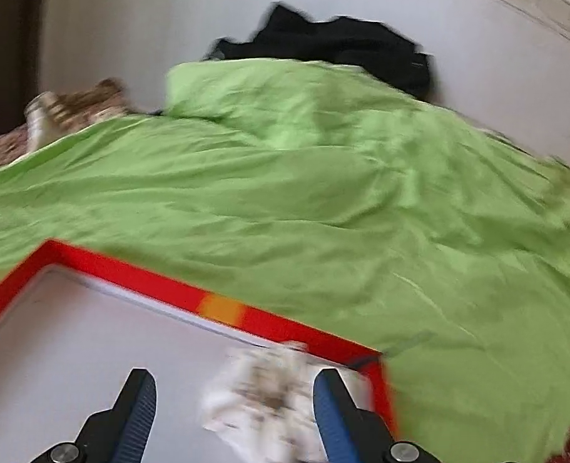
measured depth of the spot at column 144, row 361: 21.6 centimeters.
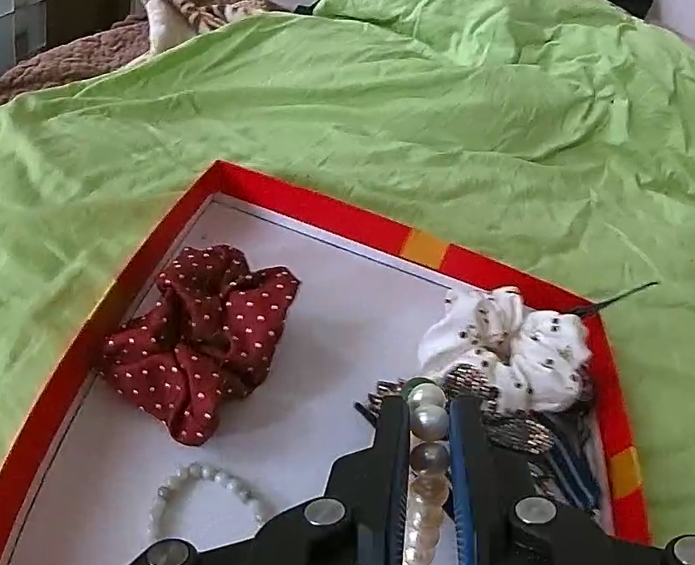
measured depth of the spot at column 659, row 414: 28.0 centimeters.
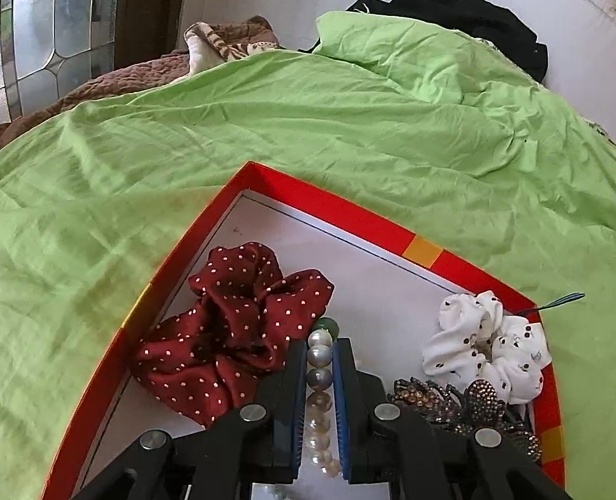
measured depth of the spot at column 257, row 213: 21.8 centimeters.
